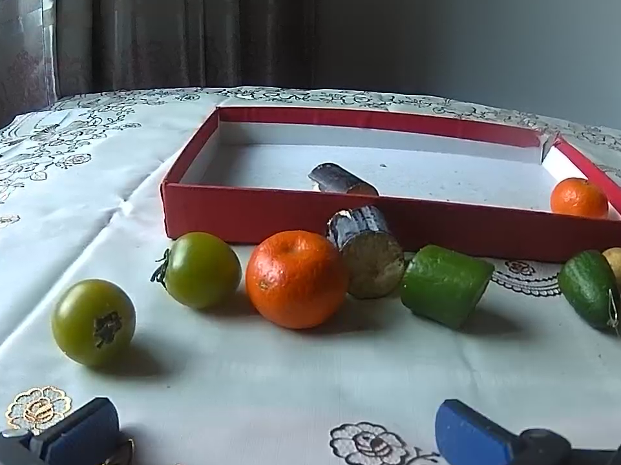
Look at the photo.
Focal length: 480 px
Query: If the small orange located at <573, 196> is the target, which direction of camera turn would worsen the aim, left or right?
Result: left
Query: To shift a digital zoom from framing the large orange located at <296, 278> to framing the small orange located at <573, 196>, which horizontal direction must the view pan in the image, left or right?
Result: right
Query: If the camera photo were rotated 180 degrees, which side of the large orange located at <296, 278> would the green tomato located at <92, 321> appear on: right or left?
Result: right
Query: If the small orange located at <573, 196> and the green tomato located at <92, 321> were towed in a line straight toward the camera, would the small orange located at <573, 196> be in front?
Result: no
